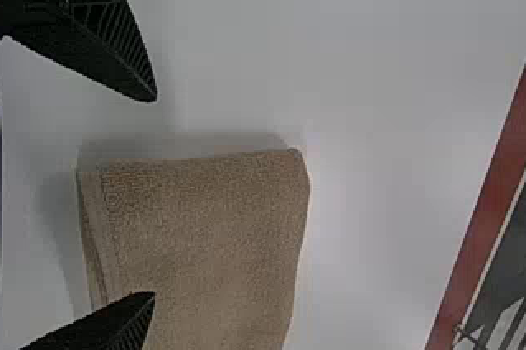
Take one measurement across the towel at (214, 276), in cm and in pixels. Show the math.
Real size ~ 16.7 cm
Opposite edges: (90, 286), (295, 271)
Size in the image = sqrt((295 - 90)**2 + (286 - 271)**2) = 206 px
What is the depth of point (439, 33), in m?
0.350
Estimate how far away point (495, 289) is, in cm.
353.3
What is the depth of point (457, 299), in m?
3.191
